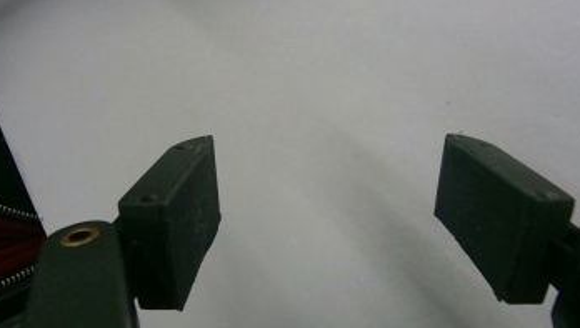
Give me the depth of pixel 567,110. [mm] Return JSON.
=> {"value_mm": 141}
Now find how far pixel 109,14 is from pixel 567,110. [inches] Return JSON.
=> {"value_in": 11.9}
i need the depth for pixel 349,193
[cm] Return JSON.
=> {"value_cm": 15.5}
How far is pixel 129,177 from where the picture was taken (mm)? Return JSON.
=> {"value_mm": 201}
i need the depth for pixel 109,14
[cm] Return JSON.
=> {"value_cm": 28.4}
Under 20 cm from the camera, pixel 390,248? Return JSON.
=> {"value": true}
